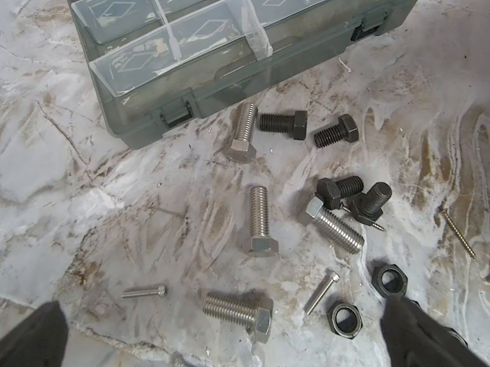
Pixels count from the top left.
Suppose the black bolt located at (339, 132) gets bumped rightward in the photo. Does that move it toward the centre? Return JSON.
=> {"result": "no"}
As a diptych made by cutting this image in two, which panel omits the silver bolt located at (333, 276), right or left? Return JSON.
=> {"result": "left"}
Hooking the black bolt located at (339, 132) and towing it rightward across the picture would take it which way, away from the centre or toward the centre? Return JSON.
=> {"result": "away from the centre"}
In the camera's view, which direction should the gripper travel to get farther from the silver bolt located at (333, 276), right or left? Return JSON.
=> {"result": "left"}
